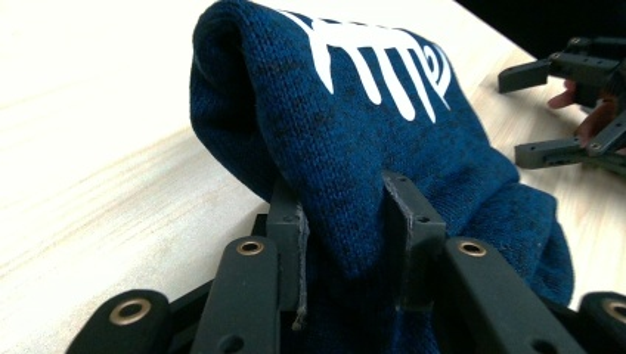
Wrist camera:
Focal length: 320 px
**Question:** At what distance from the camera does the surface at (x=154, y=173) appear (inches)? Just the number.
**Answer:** 6.7

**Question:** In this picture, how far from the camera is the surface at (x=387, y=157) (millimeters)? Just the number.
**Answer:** 118

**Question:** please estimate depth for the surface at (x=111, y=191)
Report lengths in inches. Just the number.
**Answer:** 6.3

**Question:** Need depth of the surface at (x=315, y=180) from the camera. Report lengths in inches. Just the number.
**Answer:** 3.2

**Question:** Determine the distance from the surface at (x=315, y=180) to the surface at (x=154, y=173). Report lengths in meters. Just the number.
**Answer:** 0.122

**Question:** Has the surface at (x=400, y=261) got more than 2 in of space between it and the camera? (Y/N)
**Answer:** Y

